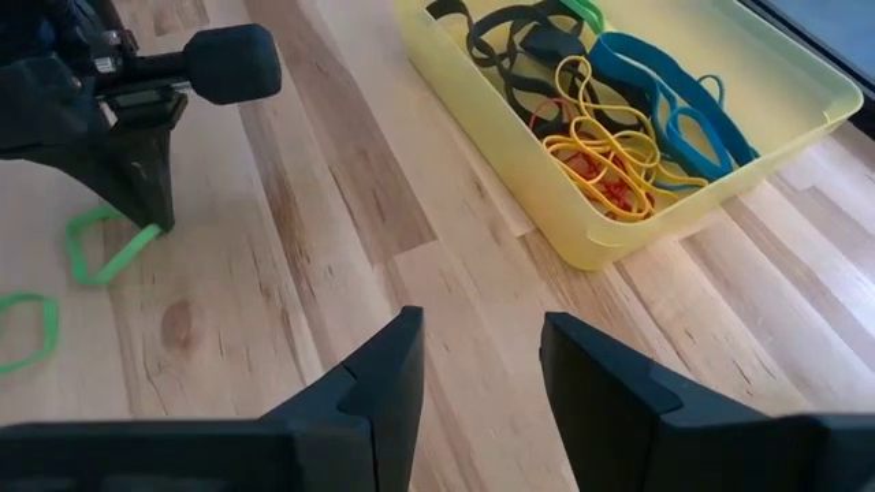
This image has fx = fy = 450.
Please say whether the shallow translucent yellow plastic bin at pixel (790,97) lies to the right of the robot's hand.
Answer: Yes.
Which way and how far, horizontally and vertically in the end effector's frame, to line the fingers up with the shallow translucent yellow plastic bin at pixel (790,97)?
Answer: Right by 20.4 centimeters, up by 4.8 centimeters.
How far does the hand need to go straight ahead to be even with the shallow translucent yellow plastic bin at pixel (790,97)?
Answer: Roughly 19.6 centimeters.
